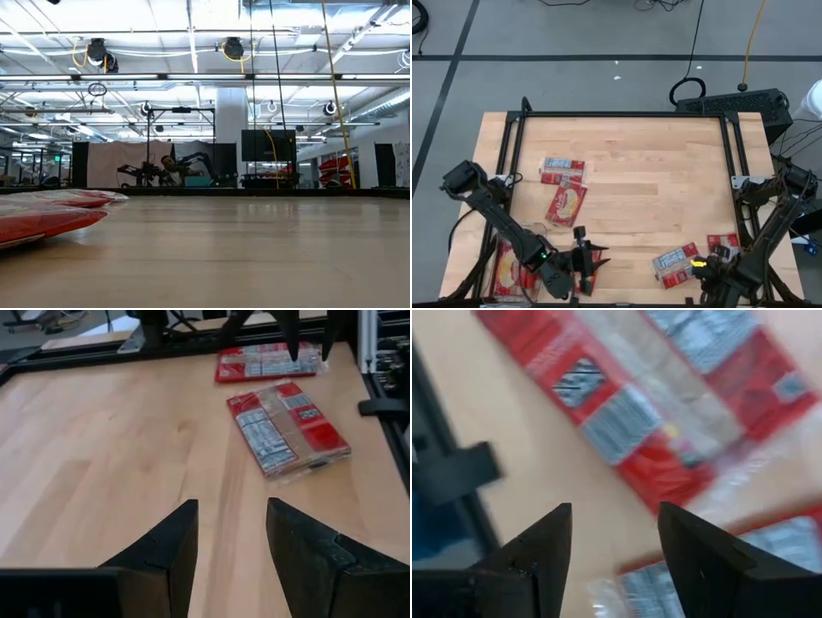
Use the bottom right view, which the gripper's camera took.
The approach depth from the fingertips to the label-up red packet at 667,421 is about 4.5 centimetres.
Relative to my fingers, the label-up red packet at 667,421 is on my right.
